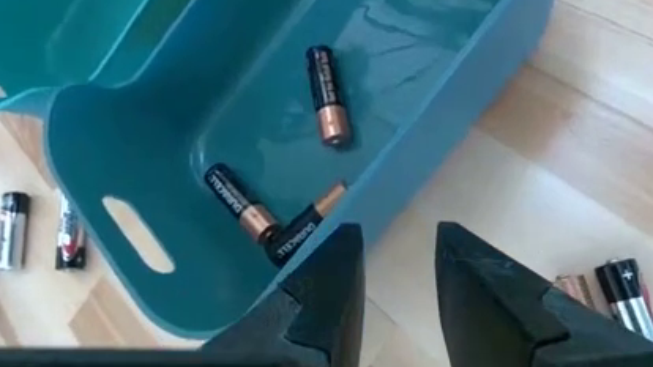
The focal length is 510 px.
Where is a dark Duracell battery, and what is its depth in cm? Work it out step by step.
Pixel: (328, 103)
Edge pixels: (316, 46), (339, 146)
Size in the image = √((339 - 316)² + (146 - 46)²) = 103 px
Real size ≈ 5.1 cm
Distance = focal length × real size / size in the image = 510 × 5.1 / 103 = 25.3 cm
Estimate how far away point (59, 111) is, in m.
0.219
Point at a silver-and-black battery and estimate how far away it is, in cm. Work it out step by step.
Pixel: (10, 252)
Edge pixels: (7, 270), (17, 192)
Size in the image = √((17 - 7)² + (270 - 192)²) = 79 px
Real size ≈ 4.9 cm
Distance = focal length × real size / size in the image = 510 × 4.9 / 79 = 31.6 cm
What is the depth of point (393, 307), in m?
0.218
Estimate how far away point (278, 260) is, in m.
0.232
